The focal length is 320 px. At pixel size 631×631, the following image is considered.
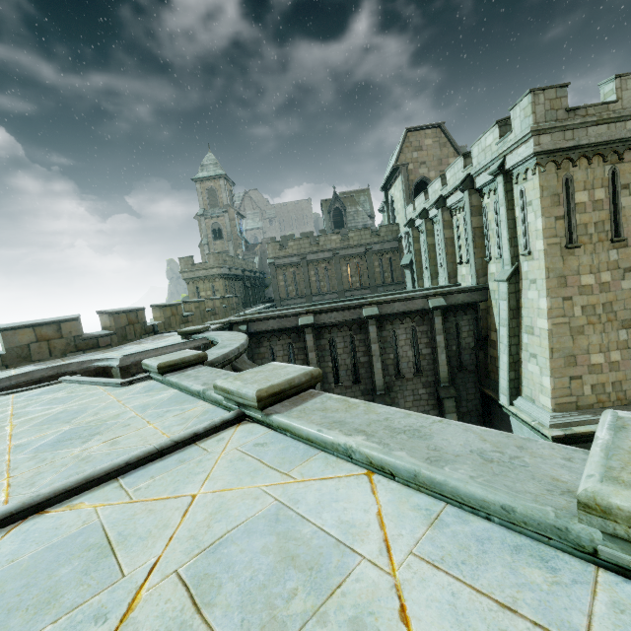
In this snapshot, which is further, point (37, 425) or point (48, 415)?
point (48, 415)

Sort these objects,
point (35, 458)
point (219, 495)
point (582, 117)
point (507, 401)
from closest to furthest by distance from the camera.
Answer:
1. point (219, 495)
2. point (35, 458)
3. point (582, 117)
4. point (507, 401)

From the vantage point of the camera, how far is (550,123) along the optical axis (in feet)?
34.9

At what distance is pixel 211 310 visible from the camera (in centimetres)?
2377

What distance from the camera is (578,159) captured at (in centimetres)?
1102

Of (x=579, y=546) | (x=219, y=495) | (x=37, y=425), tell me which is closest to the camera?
(x=579, y=546)

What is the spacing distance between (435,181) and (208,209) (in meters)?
43.1

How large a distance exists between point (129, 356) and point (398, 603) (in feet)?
33.4

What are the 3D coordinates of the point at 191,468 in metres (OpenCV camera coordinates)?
(-1.02, 1.27, 2.61)

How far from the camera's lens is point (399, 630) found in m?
1.21

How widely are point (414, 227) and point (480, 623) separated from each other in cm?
2664

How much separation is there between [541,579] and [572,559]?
0.20 m

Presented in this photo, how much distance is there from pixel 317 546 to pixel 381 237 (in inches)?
1221

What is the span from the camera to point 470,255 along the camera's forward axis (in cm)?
1588

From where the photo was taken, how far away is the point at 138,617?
4.62 ft

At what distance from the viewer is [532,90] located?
34.9 feet

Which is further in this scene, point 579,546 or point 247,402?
point 247,402

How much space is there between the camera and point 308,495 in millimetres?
2066

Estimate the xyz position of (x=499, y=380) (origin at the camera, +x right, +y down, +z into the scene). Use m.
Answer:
(8.22, 2.89, 14.10)

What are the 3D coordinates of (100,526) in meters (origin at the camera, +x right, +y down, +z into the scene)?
(-1.40, 1.37, 2.05)

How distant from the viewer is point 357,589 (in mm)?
1396

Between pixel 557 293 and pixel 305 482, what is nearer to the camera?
pixel 305 482

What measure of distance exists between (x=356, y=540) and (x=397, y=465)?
542mm
